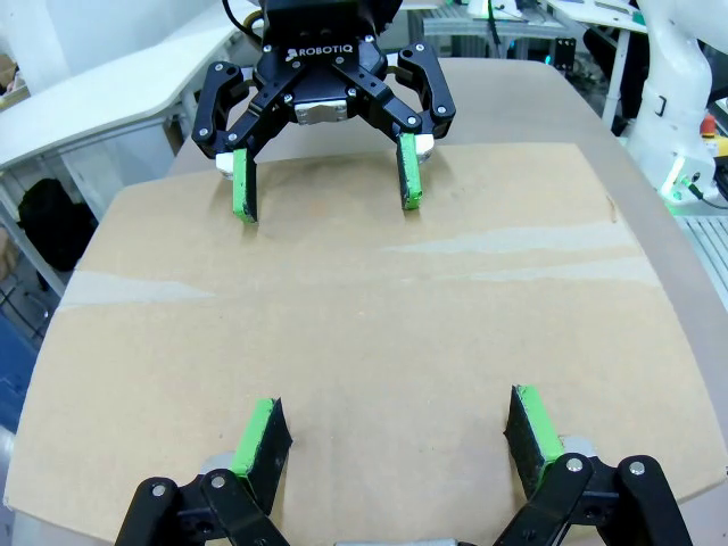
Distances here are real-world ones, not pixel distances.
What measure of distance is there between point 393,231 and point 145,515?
0.178 m

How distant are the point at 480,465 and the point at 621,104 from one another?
7.044ft

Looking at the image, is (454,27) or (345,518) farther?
(454,27)

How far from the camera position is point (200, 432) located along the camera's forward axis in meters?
0.155

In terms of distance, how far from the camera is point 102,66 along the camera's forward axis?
3.404 ft

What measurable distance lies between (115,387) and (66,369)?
41 mm

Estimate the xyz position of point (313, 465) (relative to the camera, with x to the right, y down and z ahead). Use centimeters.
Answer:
(-1.9, 7.0, 14.4)

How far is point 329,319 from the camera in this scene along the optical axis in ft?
0.616

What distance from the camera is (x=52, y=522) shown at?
0.406ft

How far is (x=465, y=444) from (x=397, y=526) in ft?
0.133

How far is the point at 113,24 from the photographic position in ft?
4.181

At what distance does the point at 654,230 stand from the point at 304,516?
406 millimetres

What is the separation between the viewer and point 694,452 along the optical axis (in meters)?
0.124

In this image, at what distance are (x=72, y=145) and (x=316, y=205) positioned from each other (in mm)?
847

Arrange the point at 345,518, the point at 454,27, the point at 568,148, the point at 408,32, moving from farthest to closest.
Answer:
the point at 408,32 → the point at 454,27 → the point at 568,148 → the point at 345,518

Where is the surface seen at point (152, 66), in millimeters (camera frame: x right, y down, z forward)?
(-549, -553, 876)

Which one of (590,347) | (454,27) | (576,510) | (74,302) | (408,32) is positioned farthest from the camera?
(408,32)

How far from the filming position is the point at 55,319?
0.653 feet

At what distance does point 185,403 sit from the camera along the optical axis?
0.164 metres

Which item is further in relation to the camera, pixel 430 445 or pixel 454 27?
pixel 454 27

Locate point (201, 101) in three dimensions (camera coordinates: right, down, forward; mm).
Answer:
(-98, -107, 221)

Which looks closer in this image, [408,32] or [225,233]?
[225,233]

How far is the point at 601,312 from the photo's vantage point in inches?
6.96
